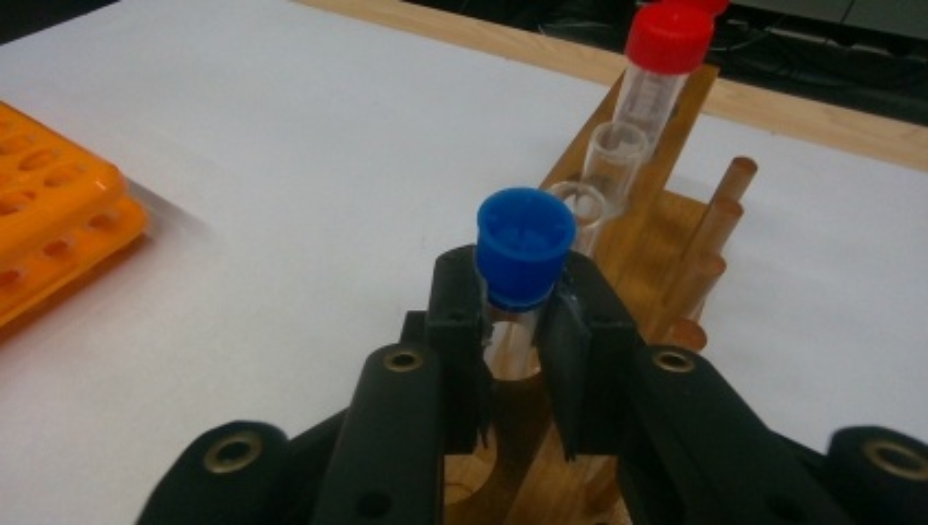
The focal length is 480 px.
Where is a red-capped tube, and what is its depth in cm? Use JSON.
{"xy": [666, 49], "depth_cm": 12.4}
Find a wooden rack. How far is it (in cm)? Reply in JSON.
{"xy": [657, 252], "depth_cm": 22.5}
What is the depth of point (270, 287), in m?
0.235
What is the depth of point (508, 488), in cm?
8.7
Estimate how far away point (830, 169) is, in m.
0.288
